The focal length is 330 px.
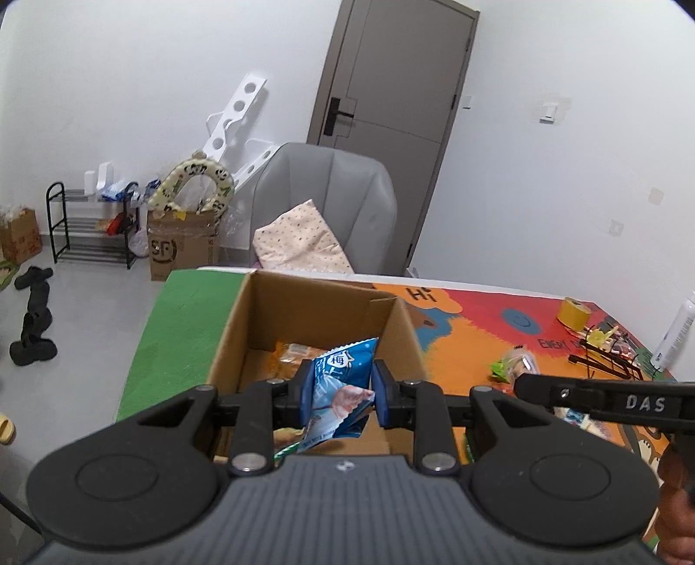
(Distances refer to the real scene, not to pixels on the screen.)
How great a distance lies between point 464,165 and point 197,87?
63.04 inches

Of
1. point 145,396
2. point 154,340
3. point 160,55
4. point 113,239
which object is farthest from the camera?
point 113,239

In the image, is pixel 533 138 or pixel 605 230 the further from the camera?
pixel 533 138

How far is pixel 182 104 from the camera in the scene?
143.3cm

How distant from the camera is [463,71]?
5.424ft

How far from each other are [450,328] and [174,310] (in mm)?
412

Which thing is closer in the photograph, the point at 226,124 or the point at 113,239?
the point at 226,124

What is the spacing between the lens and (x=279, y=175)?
0.975 metres

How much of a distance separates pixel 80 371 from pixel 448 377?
54.28 inches

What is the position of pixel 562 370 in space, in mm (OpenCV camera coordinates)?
(379, 138, 460)

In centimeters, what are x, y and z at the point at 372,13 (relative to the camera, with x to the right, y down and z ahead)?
(16.3, -162.0, 137.3)

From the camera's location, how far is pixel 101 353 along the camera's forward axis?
1.102m

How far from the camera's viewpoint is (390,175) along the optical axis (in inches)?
77.28

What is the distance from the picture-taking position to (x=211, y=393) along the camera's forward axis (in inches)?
3.62

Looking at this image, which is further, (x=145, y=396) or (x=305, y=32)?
(x=305, y=32)

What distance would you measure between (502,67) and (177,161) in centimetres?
192.9

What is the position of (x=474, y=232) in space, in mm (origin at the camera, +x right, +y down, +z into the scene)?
(697, -313, 1618)

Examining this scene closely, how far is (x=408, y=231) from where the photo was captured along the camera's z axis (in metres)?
2.199

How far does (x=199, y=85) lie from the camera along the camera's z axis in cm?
140.3

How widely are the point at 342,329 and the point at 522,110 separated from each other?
154.6 centimetres

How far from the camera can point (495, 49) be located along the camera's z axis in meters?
1.350

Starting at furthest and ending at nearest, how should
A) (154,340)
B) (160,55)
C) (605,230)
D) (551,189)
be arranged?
(160,55), (551,189), (605,230), (154,340)

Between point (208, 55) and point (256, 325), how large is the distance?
5.860ft
